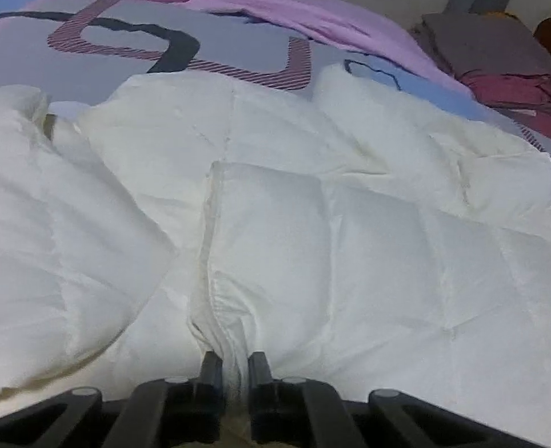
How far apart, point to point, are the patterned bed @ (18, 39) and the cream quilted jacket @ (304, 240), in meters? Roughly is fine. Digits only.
0.34
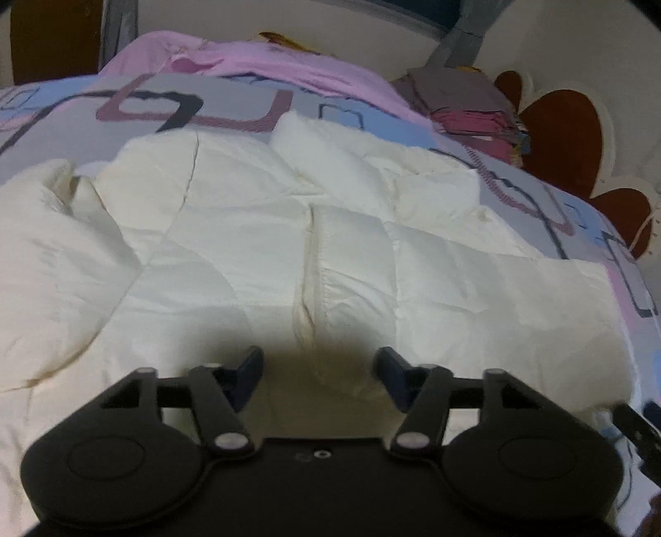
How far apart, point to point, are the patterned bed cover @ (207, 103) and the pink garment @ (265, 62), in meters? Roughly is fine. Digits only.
0.26
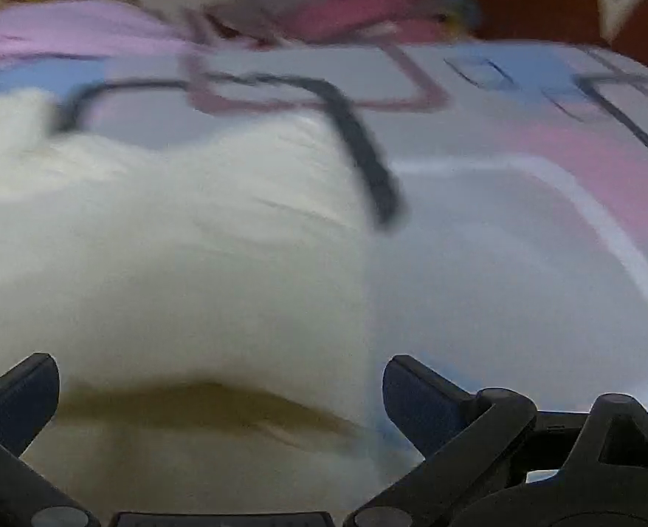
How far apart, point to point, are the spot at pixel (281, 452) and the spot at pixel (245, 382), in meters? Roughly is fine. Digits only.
0.03
